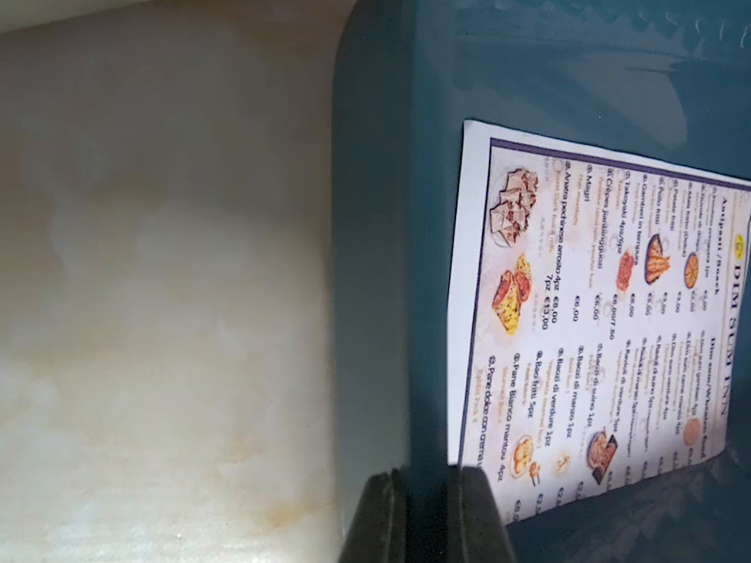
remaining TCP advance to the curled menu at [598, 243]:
117mm
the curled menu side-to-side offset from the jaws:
right by 72mm
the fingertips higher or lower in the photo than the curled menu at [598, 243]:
lower
